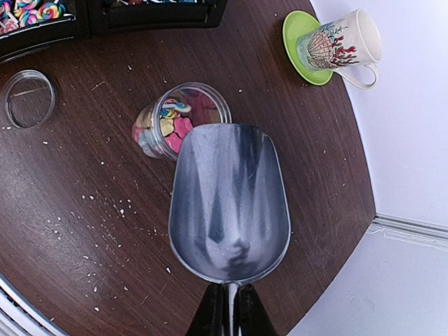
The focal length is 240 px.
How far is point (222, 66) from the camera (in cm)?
31.8
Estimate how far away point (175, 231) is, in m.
0.105
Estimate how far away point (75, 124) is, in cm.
22.6
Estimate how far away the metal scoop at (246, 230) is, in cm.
11.4
